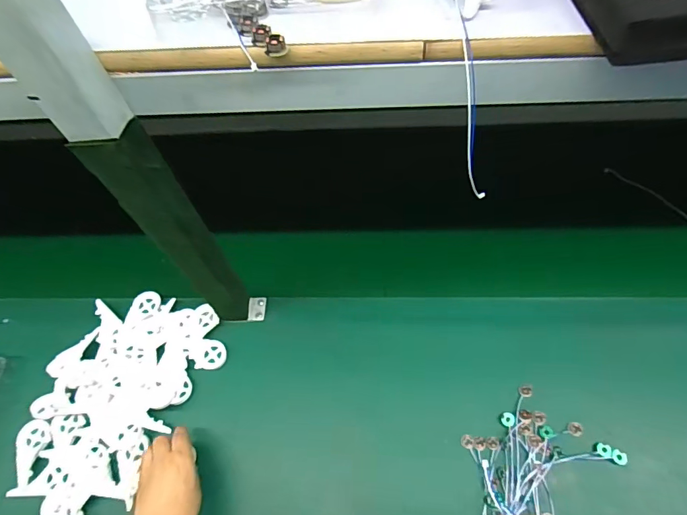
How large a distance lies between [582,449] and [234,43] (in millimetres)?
637

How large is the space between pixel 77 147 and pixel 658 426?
0.759 meters

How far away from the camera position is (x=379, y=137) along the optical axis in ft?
2.815

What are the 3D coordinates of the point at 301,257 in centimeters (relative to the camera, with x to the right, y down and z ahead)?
(-8.7, 0.1, 85.8)

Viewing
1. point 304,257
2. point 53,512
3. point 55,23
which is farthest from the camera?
point 304,257

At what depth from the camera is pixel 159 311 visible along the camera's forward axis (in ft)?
2.304

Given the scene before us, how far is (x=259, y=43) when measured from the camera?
30.6 centimetres

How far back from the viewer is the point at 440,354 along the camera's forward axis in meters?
0.620

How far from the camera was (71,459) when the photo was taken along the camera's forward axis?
0.586 metres

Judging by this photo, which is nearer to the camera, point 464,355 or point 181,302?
point 464,355

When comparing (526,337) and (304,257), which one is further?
(304,257)

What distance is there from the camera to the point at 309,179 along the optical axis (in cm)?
82.7

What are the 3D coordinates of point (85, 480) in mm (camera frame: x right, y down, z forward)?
(-359, 310, 575)

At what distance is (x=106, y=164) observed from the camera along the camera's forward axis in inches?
14.07

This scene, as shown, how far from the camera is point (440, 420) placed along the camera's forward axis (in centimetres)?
59.4

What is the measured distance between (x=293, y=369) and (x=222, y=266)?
0.662 ft

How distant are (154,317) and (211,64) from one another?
0.501 meters

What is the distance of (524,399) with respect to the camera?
0.594 meters

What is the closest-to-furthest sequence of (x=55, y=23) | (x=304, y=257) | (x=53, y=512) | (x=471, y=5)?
(x=55, y=23), (x=471, y=5), (x=53, y=512), (x=304, y=257)

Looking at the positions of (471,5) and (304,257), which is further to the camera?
(304,257)

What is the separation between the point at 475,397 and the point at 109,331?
59.3 cm

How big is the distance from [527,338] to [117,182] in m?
0.569

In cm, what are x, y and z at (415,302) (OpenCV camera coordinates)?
(11.3, 7.1, 64.5)
